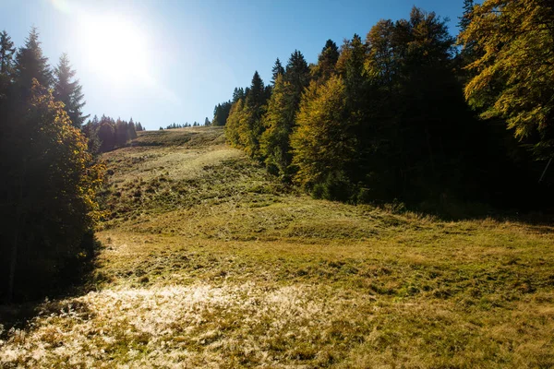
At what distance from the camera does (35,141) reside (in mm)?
13609

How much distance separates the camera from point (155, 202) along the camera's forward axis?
37.8m

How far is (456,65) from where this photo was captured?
37.1m

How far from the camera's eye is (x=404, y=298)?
429 inches

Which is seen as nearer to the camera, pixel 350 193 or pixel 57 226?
pixel 57 226

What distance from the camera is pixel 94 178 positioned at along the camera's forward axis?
16609 millimetres

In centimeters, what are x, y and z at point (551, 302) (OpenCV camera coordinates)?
(990, 424, 949)

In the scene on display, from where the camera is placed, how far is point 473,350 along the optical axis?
6699 millimetres

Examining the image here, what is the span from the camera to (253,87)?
2594 inches

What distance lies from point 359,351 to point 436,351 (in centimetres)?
191

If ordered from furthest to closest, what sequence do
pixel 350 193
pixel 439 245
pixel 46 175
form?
pixel 350 193 > pixel 439 245 > pixel 46 175

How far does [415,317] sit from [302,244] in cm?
1237

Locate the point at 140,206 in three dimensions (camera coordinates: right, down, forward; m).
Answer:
(-19.00, 3.03, 36.75)

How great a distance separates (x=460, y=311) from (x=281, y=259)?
9500mm

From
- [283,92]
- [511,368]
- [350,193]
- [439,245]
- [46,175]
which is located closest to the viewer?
[511,368]

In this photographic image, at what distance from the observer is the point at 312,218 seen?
2598cm

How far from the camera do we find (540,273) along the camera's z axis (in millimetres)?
11664

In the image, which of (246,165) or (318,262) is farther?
(246,165)

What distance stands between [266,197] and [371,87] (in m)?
20.6

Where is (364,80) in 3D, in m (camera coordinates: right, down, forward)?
(11.55, -13.75, 34.88)

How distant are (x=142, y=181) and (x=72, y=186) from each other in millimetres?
34773

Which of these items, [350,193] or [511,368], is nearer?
[511,368]

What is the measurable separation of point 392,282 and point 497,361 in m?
6.16
